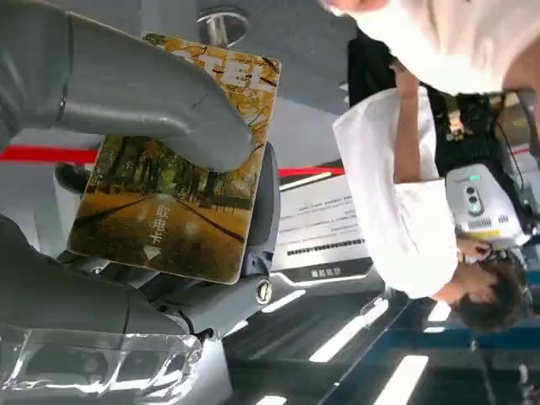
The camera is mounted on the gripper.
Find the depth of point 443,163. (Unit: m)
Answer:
roughly 1.571 meters
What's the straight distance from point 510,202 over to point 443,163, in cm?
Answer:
roughly 28.1 centimeters
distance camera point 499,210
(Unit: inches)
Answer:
roughly 57.4 inches
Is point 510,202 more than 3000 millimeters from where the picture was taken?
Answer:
no
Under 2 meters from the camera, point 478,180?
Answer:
yes
